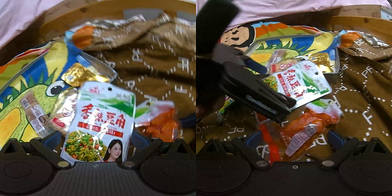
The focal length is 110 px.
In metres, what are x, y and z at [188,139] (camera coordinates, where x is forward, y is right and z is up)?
(0.121, 0.140, -0.062)

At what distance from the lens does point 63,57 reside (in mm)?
336

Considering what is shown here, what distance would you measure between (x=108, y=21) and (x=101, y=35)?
6.8 cm

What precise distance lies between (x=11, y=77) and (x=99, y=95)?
338 millimetres

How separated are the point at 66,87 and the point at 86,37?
0.558 feet

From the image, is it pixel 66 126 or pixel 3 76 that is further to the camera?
pixel 3 76

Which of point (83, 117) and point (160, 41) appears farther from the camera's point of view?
point (160, 41)

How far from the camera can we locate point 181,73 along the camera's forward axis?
0.567ft

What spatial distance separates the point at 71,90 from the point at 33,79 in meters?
0.201

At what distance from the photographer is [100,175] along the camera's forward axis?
1.93 inches

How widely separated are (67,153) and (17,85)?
0.304 m

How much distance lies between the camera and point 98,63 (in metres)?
0.266

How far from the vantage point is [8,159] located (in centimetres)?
4.6

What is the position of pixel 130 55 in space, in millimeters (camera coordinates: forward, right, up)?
(243, 77, 100)

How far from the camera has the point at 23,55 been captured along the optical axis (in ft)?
1.256

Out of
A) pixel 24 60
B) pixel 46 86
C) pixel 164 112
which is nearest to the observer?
pixel 164 112

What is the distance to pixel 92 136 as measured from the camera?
14.9 centimetres

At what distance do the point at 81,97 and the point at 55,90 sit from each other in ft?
0.425

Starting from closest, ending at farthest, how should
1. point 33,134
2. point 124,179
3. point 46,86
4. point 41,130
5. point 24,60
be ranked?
point 124,179, point 41,130, point 33,134, point 46,86, point 24,60

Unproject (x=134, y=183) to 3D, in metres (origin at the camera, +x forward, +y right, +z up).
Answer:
(0.042, 0.018, -0.042)

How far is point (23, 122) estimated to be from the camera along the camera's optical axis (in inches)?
9.22

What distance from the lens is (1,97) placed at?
277mm

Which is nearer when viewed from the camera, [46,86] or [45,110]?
[45,110]
